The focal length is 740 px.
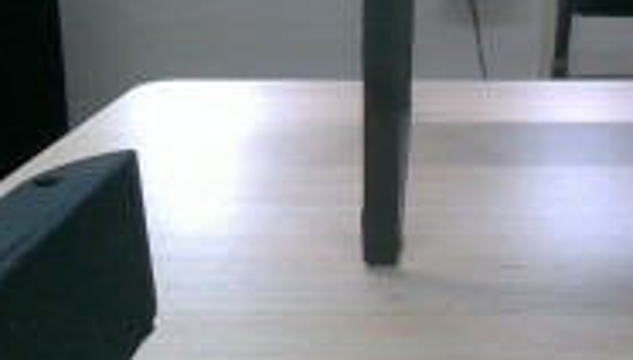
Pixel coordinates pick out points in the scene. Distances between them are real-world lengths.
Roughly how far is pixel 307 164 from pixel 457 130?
0.092 metres

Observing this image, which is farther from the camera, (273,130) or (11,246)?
(273,130)

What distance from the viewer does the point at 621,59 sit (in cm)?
141.8

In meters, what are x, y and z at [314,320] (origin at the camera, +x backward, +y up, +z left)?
(-0.254, -0.047, 0.000)

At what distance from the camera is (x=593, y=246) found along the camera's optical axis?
0.285 meters

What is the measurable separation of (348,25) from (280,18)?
0.465ft

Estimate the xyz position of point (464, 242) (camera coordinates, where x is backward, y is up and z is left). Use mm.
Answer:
(-295, -25, -60)

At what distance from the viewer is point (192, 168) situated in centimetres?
38.7

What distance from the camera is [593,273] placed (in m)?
0.266

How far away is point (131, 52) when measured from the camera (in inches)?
63.33

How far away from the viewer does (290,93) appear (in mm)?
502

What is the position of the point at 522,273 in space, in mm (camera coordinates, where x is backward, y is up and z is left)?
(-270, -35, -77)

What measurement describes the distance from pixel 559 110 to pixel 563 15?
0.618 meters

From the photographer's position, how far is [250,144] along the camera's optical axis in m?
0.413

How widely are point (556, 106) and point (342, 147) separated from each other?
0.481 ft

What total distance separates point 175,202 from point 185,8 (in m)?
1.284

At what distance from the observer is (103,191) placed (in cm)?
9.0

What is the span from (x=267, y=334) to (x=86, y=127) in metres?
0.252

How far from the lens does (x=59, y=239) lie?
0.082m
